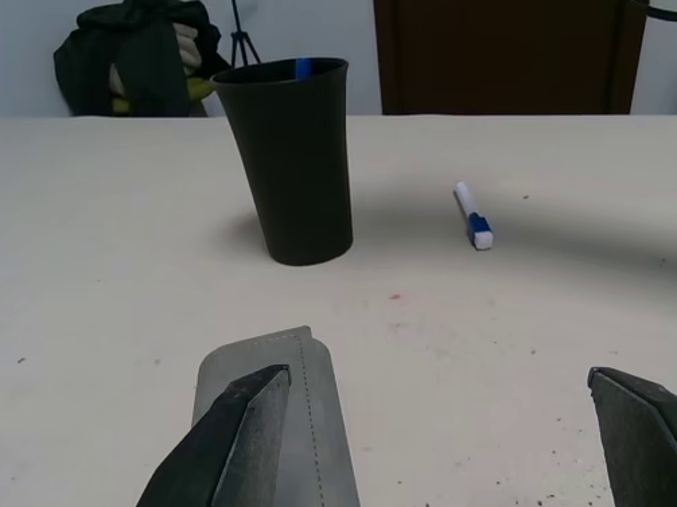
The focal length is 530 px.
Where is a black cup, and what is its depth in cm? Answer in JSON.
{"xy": [288, 121], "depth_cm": 28.8}
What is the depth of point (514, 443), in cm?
21.0
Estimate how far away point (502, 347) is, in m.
0.260
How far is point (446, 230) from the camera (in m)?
0.372
